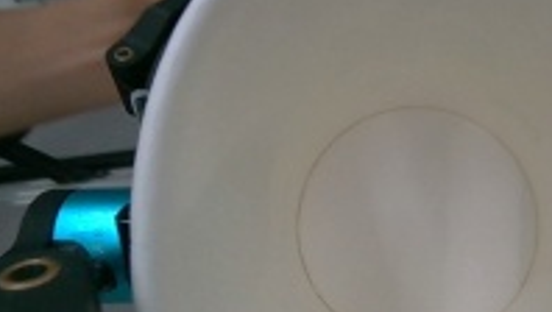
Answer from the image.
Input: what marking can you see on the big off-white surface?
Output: a thin brownish circle
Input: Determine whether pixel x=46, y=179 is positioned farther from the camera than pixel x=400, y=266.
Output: Yep.
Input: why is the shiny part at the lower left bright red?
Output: it isn't red, that shiny part is bright blue.
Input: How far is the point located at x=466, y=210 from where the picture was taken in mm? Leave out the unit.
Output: 105
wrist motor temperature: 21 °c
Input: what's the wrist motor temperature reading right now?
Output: 21 °c
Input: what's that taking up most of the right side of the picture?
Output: it's a big, pale, rounded object, a bit like a plate or a lid.
